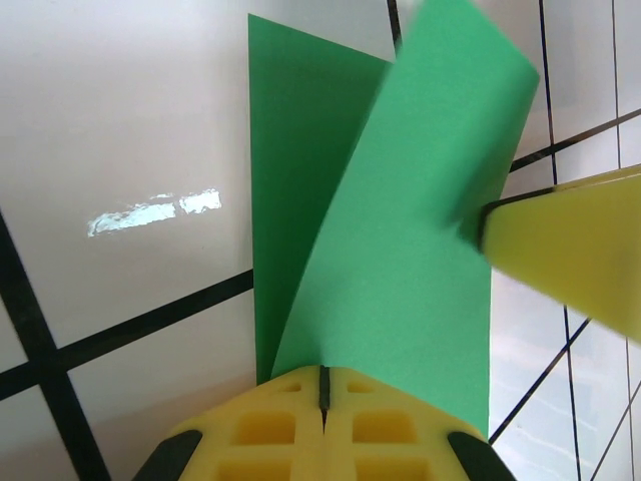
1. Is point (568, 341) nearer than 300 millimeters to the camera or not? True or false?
True
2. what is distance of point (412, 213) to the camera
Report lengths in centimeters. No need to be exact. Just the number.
11
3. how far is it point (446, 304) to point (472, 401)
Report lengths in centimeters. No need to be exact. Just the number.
4
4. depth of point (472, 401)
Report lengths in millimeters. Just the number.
139
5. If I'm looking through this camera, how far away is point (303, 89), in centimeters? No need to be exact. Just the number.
9
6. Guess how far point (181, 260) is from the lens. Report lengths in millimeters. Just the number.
75
